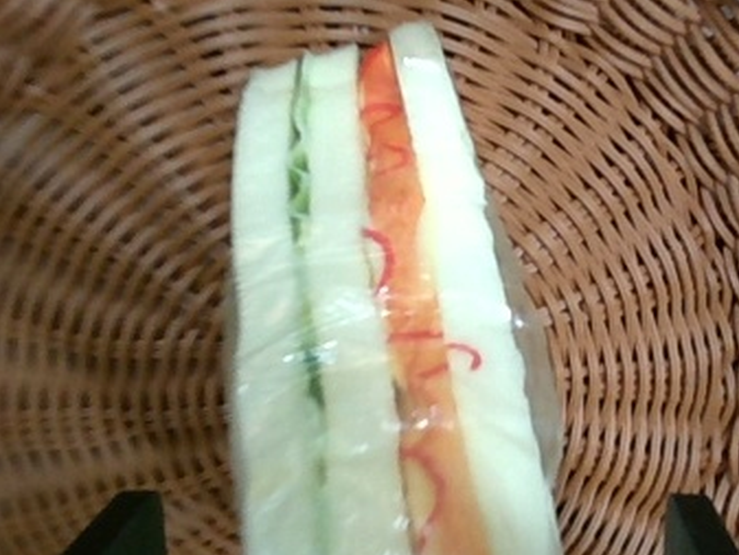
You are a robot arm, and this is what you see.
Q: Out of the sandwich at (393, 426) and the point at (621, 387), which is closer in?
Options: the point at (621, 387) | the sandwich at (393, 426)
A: the sandwich at (393, 426)
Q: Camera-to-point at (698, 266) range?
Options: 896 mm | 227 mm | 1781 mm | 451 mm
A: 227 mm
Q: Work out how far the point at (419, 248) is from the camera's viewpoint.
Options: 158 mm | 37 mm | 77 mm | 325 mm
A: 158 mm
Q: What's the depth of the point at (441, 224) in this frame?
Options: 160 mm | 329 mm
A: 160 mm
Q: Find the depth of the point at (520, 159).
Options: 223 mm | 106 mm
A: 223 mm
